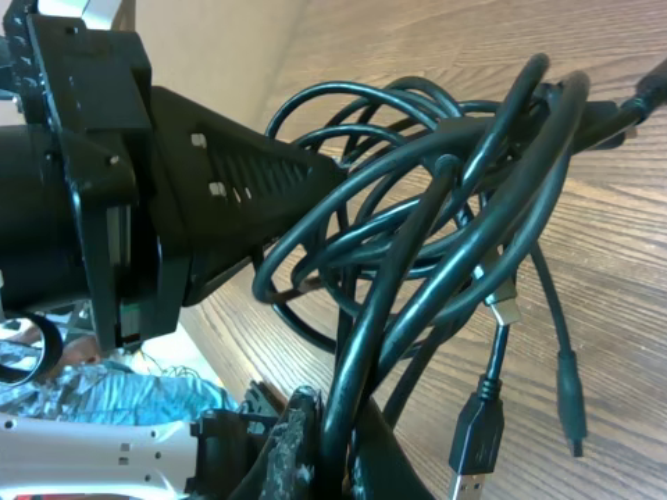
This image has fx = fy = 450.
Seen from the camera, the spot at (603,210) lies at a depth of 37 cm.
Depth comparison of the spot at (4,161) and the spot at (110,459): the farther is the spot at (110,459).
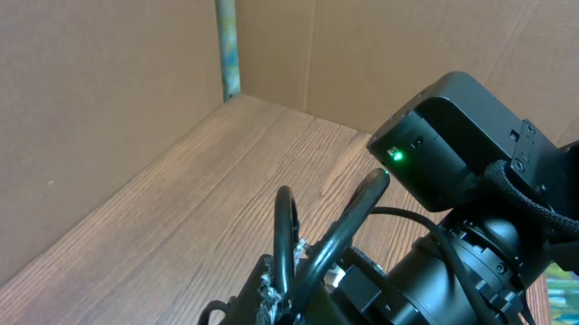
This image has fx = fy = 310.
Seen from the camera, the spot at (198,11) lies at a depth of 68 cm.
Depth comparison of the spot at (405,85) and the spot at (320,235): the farther is the spot at (405,85).
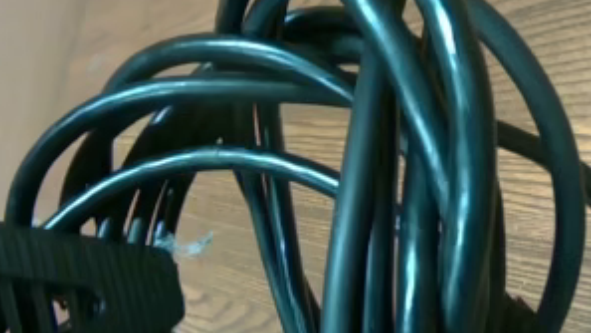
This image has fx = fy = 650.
Seen from the camera, the spot at (166,262) lies at a depth of 13 cm.
Depth comparison of the spot at (313,218) and the spot at (472,68): the farther is the spot at (313,218).
